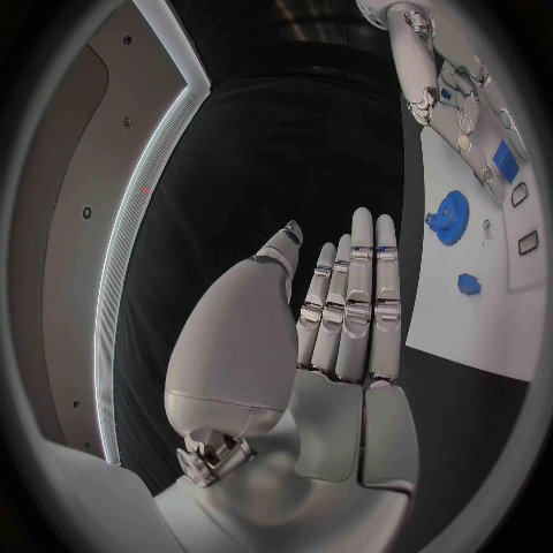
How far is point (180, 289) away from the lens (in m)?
0.60

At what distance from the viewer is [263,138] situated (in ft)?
2.09

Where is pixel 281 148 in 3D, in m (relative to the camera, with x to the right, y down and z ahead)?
(0.006, -0.460, 0.605)

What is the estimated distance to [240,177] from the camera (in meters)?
0.62

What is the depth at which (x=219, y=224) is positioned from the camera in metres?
0.61

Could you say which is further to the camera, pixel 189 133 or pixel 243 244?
pixel 189 133

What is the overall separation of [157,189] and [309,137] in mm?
1048

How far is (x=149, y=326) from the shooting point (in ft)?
2.10

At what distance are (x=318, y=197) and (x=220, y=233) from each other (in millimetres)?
410

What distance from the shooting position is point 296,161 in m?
0.60

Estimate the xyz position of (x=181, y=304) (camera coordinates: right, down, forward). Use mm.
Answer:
(-429, 96, 593)

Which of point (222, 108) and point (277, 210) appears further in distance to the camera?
point (222, 108)

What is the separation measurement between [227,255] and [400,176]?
0.79 metres

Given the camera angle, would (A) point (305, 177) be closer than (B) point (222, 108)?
Yes

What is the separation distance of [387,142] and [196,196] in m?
0.96

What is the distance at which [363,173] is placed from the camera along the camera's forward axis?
21.28 inches

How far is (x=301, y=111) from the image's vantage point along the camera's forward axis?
626mm

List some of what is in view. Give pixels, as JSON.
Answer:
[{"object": "blue gear", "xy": [446, 213]}]
